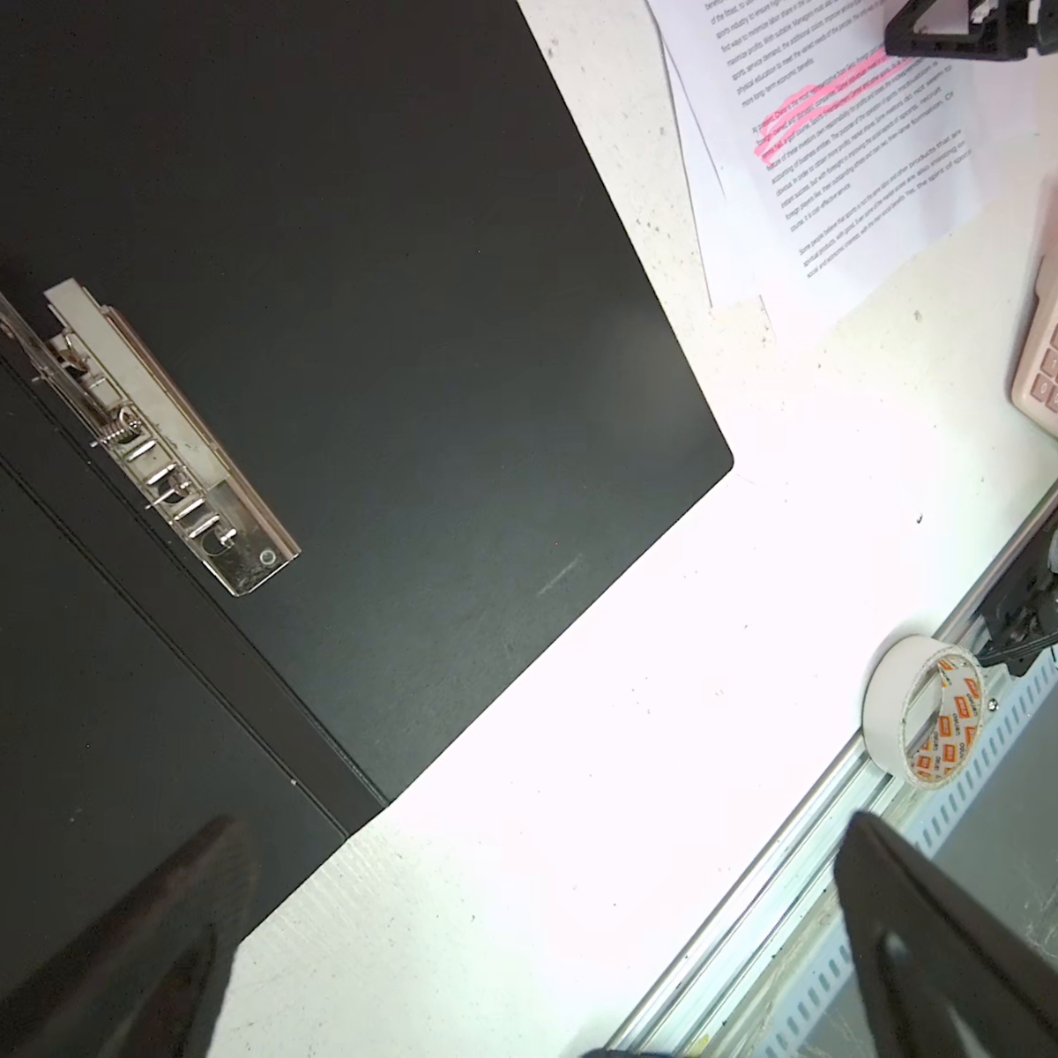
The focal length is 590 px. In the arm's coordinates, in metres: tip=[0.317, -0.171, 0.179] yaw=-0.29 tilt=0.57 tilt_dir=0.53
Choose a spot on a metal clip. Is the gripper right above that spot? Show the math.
Metal clip: at (98, 365)
Spot straight below the gripper: (366, 628)
Offset right in the picture ≈ -0.087 m
Offset up in the picture ≈ 0.093 m
Picture right, in the arm's axes = (cos(yaw), sin(yaw)) = (cos(-0.29), sin(-0.29)) = (0.958, -0.286)
Picture up, in the arm's axes = (-sin(yaw), cos(yaw)) = (0.286, 0.958)
Move = offset right × picture right + offset up × picture up = -0.087 × (0.958, -0.286) + 0.093 × (0.286, 0.958) = (-0.057, 0.114) m
Goal = tip + move = (0.317, -0.171) + (-0.057, 0.114) = (0.260, -0.057) m
Length of the move = √((-0.057)² + 0.114²) = 0.127 m
Lined up (within 0.02 m)? 0.127 ≥ 0.02, so no
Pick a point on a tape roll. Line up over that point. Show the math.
Tape roll: at (927, 711)
Spot straight below the gripper: (366, 628)
Offset right in the picture ≈ 0.375 m
Offset up in the picture ≈ -0.092 m
Picture right, in the arm's axes = (cos(yaw), sin(yaw)) = (cos(-0.29), sin(-0.29)) = (0.958, -0.286)
Picture up, in the arm's axes = (-sin(yaw), cos(yaw)) = (0.286, 0.958)
Move = offset right × picture right + offset up × picture up = 0.375 × (0.958, -0.286) + (-0.092) × (0.286, 0.958) = (0.333, -0.195) m
Goal = tip + move = (0.317, -0.171) + (0.333, -0.195) = (0.650, -0.366) m
Length of the move = √(0.333² + (-0.195)²) = 0.386 m
Lined up before moving (within 0.02 m)? 0.386 ≥ 0.02, so no
